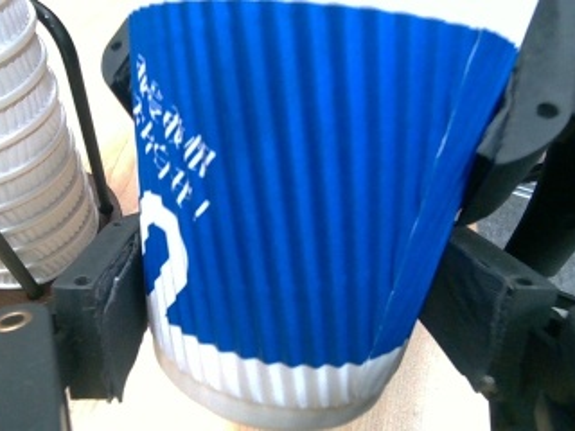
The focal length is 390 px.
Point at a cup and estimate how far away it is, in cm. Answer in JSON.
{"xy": [308, 196], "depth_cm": 5.3}
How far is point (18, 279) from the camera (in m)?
0.18
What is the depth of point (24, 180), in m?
0.16
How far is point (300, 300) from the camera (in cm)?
5.9
